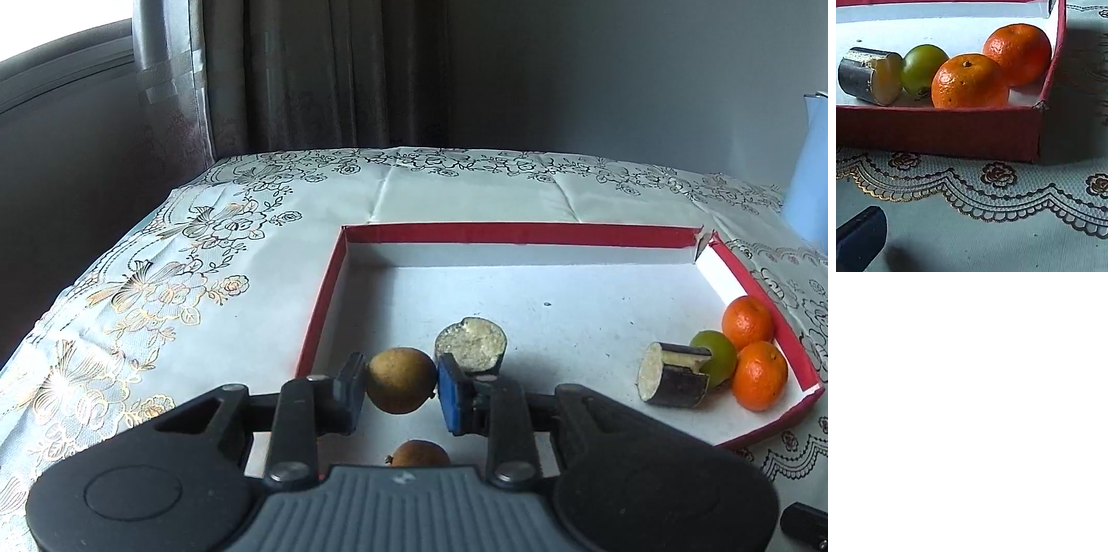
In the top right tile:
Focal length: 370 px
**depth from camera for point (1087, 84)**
Depth: 24.1 centimetres.

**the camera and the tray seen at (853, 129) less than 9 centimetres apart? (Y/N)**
N.

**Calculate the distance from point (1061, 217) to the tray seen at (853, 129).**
Roughly 11.8 centimetres in a straight line.

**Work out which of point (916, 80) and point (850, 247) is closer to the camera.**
Point (850, 247) is nearer the lens.

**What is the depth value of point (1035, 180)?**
It's roughly 18.2 centimetres from the lens.

